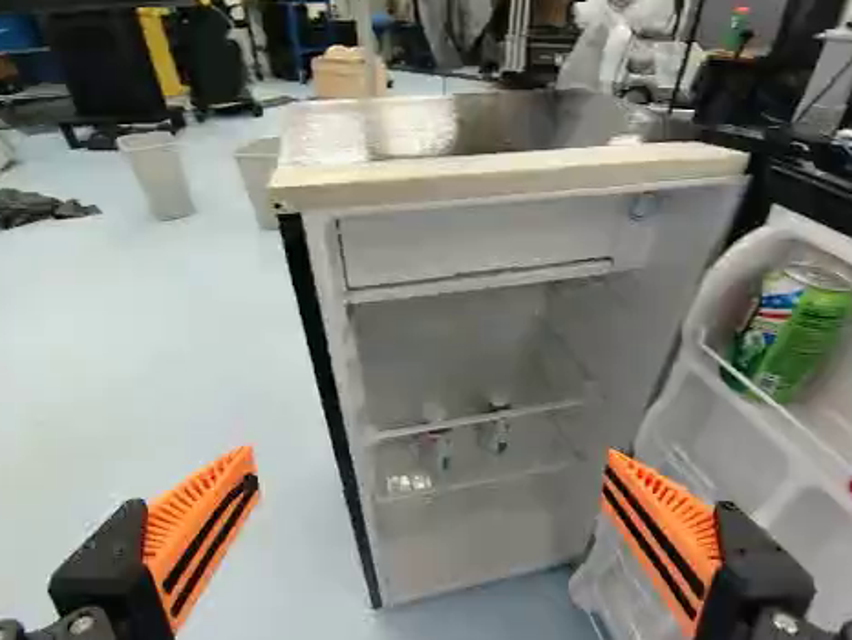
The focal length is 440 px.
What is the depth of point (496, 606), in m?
0.817
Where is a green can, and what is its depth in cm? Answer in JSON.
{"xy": [807, 302], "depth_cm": 33.0}
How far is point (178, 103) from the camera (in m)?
4.424
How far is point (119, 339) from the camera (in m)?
1.487
